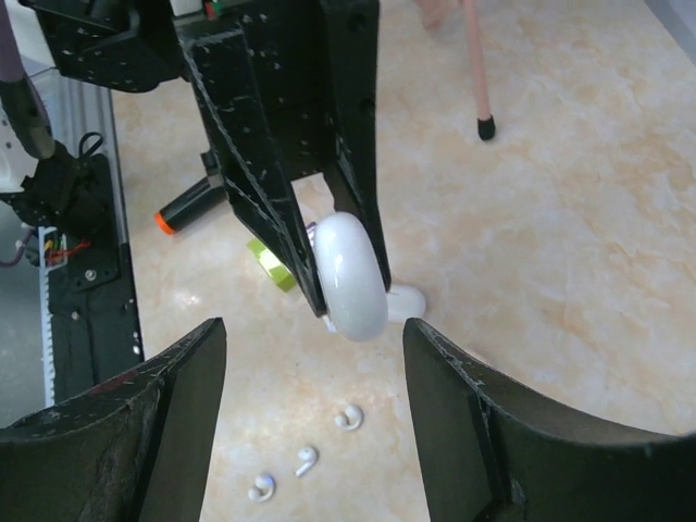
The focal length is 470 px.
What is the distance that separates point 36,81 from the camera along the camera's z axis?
737 millimetres

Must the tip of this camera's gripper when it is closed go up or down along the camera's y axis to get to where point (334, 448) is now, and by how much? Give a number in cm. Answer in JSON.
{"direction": "down", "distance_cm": 16.8}

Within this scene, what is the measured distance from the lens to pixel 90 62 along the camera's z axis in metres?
0.259

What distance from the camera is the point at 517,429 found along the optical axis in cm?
6.9

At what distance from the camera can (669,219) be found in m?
0.490

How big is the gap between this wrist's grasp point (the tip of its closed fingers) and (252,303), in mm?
406

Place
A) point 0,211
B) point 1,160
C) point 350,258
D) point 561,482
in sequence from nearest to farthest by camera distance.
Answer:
point 561,482 → point 350,258 → point 1,160 → point 0,211

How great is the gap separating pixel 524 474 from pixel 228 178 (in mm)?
185

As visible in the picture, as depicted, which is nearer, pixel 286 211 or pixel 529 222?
pixel 286 211

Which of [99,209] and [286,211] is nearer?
[286,211]

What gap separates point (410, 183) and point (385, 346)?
19.3cm

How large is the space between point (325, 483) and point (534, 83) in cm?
51.0

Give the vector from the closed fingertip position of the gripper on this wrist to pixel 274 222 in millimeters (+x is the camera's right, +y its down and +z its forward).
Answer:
(-21, -38, 54)

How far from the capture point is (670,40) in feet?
1.825

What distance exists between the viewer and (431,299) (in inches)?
19.92

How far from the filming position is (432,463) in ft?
0.368

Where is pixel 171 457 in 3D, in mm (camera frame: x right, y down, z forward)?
(-35, 39, 91)

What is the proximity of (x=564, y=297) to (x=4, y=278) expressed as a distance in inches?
27.55

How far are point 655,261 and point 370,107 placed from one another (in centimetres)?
41.6

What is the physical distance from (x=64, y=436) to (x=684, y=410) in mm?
517

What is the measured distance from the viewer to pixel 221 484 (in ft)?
1.575

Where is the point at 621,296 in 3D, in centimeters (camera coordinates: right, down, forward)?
(27.0, 3.5, 47.3)

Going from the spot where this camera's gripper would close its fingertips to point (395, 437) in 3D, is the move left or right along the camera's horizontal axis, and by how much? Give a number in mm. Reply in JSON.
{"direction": "right", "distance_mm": 57}

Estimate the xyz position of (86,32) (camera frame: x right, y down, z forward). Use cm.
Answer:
(-13.9, -12.1, 24.2)

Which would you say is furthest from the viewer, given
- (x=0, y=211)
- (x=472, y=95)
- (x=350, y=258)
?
(x=0, y=211)

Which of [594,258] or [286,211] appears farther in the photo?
[594,258]

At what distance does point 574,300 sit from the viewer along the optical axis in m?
0.480
